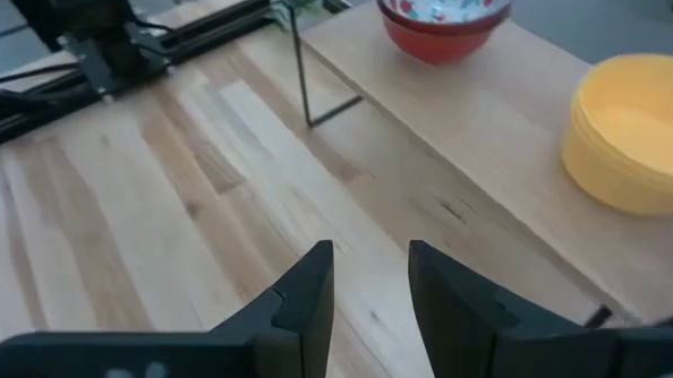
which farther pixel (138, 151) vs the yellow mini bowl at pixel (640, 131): pixel (138, 151)
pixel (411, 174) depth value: 47.2 cm
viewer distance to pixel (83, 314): 38.8 cm
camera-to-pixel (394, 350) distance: 35.6 cm
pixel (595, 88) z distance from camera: 27.5 cm
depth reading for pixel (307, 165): 48.8 cm
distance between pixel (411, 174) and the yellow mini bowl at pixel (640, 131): 23.8 cm
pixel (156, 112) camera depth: 55.8 cm
